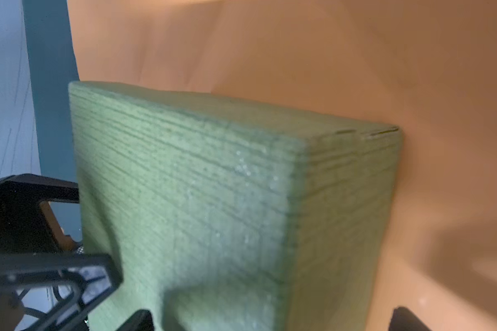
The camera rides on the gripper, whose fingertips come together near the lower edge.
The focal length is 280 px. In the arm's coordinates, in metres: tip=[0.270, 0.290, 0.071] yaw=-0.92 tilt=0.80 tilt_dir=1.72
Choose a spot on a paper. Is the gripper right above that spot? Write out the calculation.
Paper: at (478, 34)
Spot straight below the gripper: (264, 323)
Error right in the picture: about 0.047 m
Error up in the picture: about 0.090 m
Picture right, in the arm's axes = (cos(yaw), sin(yaw)) = (cos(-0.92), sin(-0.92)) = (0.606, -0.796)
Picture up, in the arm's axes = (-sin(yaw), cos(yaw)) = (0.796, 0.606)
Move = error right * picture right + error up * picture up = 0.047 * (0.606, -0.796) + 0.090 * (0.796, 0.606) = (0.100, 0.017) m
Target = tip + move = (0.270, 0.290) + (0.100, 0.017) = (0.370, 0.307) m
Length of the move = sqrt(0.100^2 + 0.017^2) = 0.101 m
Lined up (within 0.02 m)? 0.101 >= 0.02, so no
